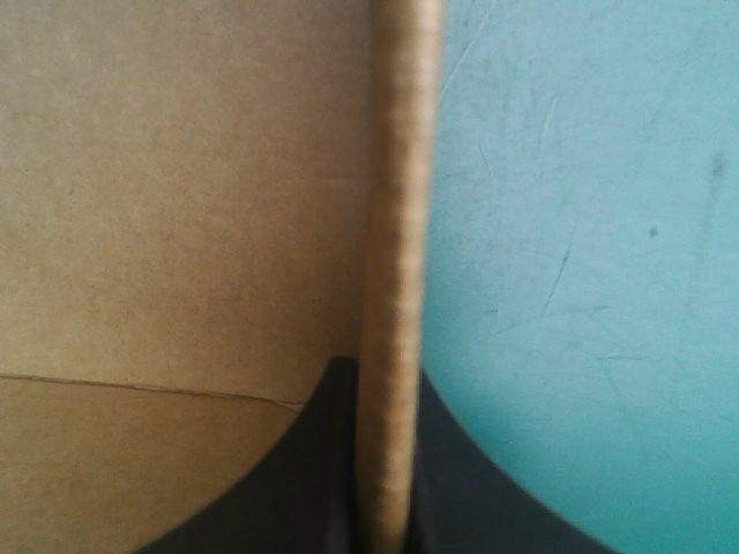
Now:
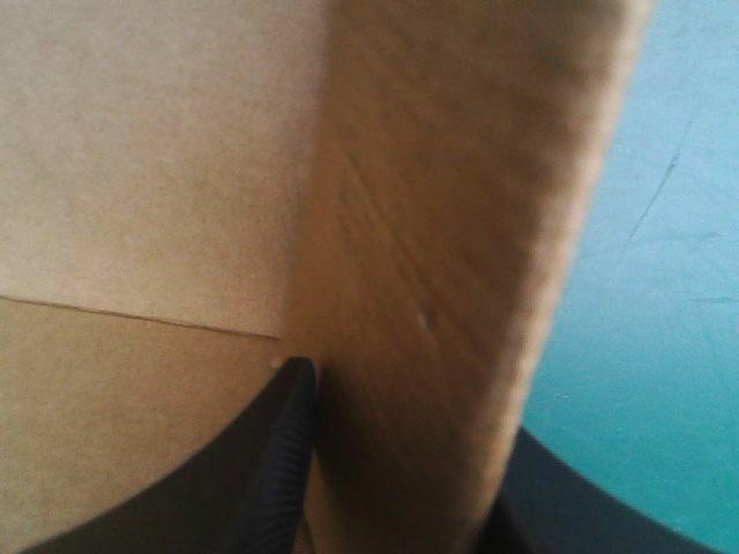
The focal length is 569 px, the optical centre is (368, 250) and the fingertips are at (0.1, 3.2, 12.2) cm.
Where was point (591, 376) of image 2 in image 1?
[529, 423]
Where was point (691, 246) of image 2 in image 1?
[589, 316]
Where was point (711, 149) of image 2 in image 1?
[592, 245]
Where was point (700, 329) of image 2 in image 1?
[606, 381]
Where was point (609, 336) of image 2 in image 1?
[538, 389]
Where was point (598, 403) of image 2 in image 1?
[537, 446]
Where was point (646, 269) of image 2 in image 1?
[559, 335]
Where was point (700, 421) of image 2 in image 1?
[619, 459]
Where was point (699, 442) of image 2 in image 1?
[621, 478]
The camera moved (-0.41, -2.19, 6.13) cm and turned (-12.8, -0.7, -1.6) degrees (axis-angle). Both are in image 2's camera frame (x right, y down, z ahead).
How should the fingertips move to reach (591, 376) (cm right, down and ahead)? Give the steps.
Match in image 1: (529, 423)
Lens distortion: small
Corrected for the turn = (529, 423) rotated by (12.8, 0.7, 1.6) degrees = (527, 296)
Parallax in y = 296 - 376 = -80 px
Pixels from centre = 296 - 250 = 46 px
Depth = (focal length * move down - pixels from centre * move ahead) / parallax = (569 * (-2.19) - 46 * 6.13) / (-80) = (-1246.11 - 281.98) / (-80) = -1528.09 / (-80) = 19.1 cm
Right of the camera = (x - centre x) * depth / focal length = (591 - 368) * 19.1 / 569 = 7.5 cm
Down from the camera = (y - centre y) * depth / focal length = (376 - 250) * 19.1 / 569 = 4.2 cm
Offset = (right, down, depth) - fingertips = (7.5, 4.2, 19.1) - (0.1, 3.2, 12.2) = (7.4, 1.0, 6.9) cm
Is that point where the fingertips would close? no
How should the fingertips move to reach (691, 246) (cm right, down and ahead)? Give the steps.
Match in image 1: (589, 316)
Lens distortion: small
Corrected for the turn = (589, 316) rotated by (12.8, 0.7, 1.6) degrees = (596, 195)
Parallax in x = 596 - 691 = -95 px
Pixels from centre = 596 - 368 = 228 px
Depth = (focal length * move right - pixels from centre * move ahead) / parallax = (569 * (-0.41) - 228 * 6.13) / (-95) = (-233.29 - 1397.64) / (-95) = -1630.93 / (-95) = 17.2 cm
Right of the camera ≈ 9.6 cm
Down from the camera ≈ -0.1 cm
Offset = (right, down, depth) - fingertips = (9.6, -0.1, 17.2) - (0.1, 3.2, 12.2) = (9.5, -3.3, 5.0) cm
Is that point where the fingertips would close? no
